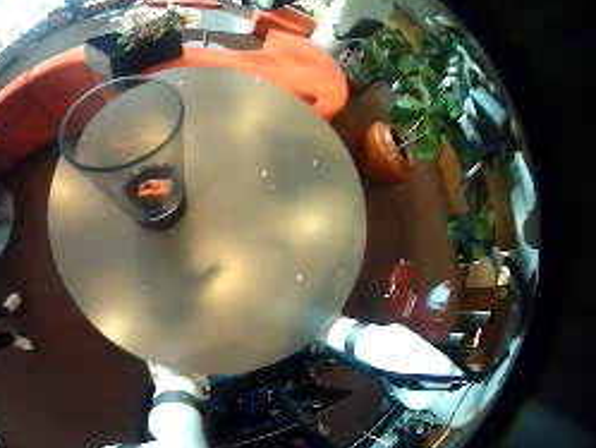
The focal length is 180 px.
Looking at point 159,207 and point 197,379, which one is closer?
point 159,207

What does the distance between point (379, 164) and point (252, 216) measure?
5.727 feet

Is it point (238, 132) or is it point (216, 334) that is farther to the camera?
point (238, 132)

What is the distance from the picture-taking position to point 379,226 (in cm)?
208.3

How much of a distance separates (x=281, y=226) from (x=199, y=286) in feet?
0.760

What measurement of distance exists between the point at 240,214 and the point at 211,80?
1.492 feet

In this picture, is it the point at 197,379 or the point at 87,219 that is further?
the point at 197,379

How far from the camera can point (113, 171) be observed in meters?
0.078

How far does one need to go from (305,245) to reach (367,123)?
286.8 centimetres

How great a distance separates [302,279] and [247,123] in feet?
1.440

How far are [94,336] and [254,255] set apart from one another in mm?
1210

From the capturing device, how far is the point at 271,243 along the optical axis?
0.412 metres

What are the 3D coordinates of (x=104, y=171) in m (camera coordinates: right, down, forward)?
(-0.128, -0.042, 0.072)

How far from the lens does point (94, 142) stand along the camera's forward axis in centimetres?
9.1

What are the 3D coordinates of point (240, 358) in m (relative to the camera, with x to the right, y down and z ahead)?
(-0.099, 0.292, 0.317)

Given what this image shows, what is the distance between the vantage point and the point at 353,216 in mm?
599

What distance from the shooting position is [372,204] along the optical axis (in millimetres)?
2083

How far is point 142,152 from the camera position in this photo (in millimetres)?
158

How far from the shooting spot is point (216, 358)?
287 millimetres

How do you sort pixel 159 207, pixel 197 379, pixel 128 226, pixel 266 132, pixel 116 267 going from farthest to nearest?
pixel 266 132 → pixel 197 379 → pixel 128 226 → pixel 116 267 → pixel 159 207

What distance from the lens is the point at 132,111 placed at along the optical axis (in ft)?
0.358

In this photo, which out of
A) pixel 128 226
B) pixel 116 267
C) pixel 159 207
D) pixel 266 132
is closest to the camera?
pixel 159 207

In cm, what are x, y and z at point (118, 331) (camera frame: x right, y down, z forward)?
(-31.3, 21.3, 18.2)
